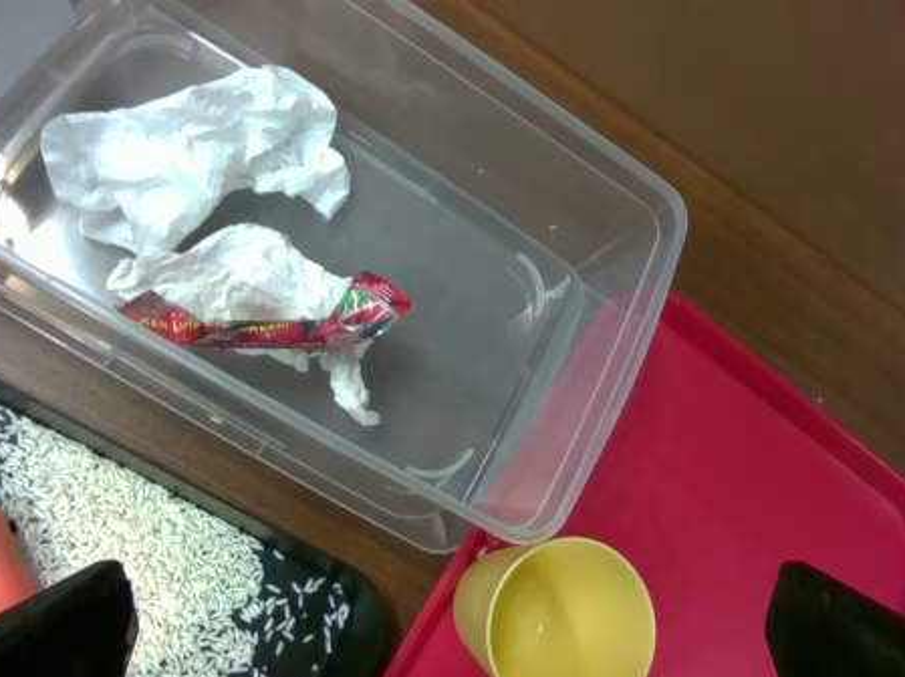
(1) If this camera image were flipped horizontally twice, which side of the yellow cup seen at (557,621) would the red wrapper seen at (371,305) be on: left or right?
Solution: Left
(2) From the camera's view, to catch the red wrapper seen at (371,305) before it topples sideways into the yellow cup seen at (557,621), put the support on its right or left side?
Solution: Right
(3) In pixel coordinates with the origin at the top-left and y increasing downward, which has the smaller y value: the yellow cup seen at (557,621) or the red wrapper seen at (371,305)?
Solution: The red wrapper
